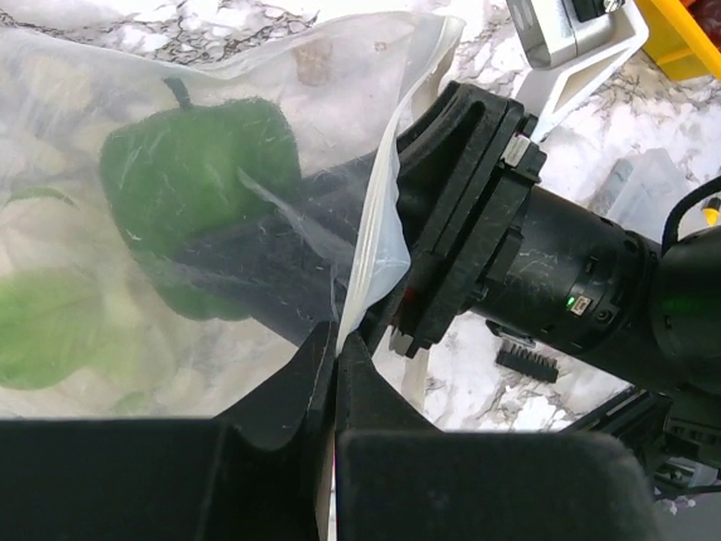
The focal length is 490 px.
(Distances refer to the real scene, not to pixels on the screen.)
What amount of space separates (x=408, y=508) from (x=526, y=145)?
13.8cm

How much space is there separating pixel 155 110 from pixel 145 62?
0.029m

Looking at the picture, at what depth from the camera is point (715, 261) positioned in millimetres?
144

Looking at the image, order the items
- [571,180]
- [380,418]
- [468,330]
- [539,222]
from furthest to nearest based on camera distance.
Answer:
[571,180] > [468,330] > [539,222] > [380,418]

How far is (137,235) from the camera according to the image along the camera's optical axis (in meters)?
0.292

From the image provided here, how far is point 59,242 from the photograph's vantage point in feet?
0.930

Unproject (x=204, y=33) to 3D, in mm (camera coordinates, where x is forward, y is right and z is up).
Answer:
(328, -104, 158)

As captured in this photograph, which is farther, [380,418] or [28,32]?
[28,32]

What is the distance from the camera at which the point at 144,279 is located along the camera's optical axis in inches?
11.79

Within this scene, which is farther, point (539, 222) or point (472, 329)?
point (472, 329)

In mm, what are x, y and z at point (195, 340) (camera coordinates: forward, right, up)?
(321, -108, -46)

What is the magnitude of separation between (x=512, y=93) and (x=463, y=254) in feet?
1.135

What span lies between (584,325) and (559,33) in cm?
10.0

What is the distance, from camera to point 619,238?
18.1 centimetres

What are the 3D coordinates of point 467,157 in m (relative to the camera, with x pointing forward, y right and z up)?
(0.148, 0.032, 0.034)

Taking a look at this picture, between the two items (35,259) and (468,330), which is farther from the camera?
(468,330)

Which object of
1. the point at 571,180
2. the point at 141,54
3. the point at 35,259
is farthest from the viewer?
the point at 571,180

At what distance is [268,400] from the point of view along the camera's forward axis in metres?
0.088

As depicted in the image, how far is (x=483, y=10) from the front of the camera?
434mm

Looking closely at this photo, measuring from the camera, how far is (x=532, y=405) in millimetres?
482

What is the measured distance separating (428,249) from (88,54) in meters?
0.263

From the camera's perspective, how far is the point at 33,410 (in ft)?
0.936

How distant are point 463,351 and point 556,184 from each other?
19.1 centimetres
